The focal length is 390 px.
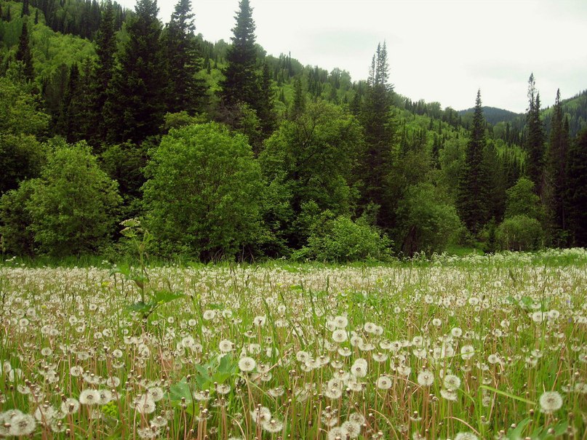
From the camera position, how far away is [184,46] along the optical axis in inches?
2008

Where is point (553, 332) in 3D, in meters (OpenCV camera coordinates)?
(1.80, 0.78, 2.69)

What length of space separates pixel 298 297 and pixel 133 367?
8.95 feet

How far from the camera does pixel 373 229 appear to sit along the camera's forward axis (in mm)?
36531

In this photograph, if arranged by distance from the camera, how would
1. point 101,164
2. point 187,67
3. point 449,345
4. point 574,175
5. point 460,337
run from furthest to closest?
point 574,175 > point 187,67 > point 101,164 > point 460,337 > point 449,345

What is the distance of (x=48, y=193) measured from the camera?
23750 mm

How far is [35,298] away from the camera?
4.93m

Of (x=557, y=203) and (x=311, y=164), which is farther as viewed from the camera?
(x=557, y=203)

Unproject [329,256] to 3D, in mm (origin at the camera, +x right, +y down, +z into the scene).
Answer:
(2428, 2428, 25938)

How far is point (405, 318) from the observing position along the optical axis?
360cm

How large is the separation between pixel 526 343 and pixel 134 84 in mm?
47509

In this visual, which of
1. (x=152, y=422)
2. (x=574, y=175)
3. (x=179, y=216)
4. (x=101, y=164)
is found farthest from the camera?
(x=574, y=175)

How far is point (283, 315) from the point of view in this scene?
10.6 feet

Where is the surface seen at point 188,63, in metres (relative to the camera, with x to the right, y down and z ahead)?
(-13.47, -19.97, 49.62)

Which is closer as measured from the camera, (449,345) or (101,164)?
(449,345)

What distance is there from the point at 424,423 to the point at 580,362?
95cm

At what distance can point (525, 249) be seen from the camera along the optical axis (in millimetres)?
36938

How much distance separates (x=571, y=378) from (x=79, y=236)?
87.6 feet

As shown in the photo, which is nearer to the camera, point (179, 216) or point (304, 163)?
point (179, 216)

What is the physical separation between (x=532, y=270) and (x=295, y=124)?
31.3m

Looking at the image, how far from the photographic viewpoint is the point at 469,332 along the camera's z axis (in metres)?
2.80

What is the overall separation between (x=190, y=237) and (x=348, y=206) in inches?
730

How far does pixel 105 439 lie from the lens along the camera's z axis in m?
1.61
